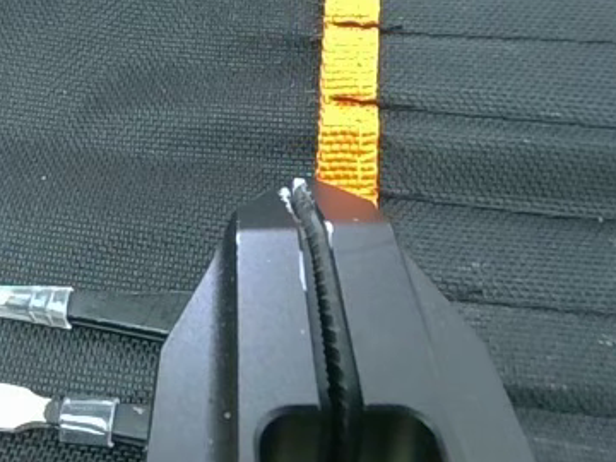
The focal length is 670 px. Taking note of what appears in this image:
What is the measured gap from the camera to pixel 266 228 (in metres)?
0.08

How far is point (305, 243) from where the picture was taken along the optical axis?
8.1 centimetres

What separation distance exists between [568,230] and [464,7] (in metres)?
0.05

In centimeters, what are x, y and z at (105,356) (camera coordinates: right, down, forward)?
(-2.9, 1.8, 9.6)

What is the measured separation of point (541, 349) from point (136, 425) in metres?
0.06

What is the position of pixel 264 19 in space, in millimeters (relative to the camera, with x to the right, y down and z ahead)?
(-9, -41, 127)

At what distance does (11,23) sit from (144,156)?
1.70 inches

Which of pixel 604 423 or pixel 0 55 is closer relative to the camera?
pixel 604 423

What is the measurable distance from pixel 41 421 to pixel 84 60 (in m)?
0.07

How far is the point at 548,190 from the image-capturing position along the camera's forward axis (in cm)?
11.4

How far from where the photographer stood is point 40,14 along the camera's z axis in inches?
4.91

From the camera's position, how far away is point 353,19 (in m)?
0.12

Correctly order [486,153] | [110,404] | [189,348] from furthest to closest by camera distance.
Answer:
1. [486,153]
2. [110,404]
3. [189,348]

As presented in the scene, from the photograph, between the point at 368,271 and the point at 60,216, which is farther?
the point at 60,216

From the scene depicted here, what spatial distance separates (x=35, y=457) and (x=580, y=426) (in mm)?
74

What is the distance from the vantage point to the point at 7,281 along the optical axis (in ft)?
0.32

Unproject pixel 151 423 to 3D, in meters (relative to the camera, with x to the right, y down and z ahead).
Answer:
(-0.014, 0.017, 0.061)

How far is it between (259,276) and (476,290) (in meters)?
0.04

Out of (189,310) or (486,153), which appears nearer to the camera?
(189,310)

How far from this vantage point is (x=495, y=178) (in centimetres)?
11.3

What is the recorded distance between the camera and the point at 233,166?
0.367 feet

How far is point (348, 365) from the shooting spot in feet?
0.21

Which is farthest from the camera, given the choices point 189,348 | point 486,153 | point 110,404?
point 486,153
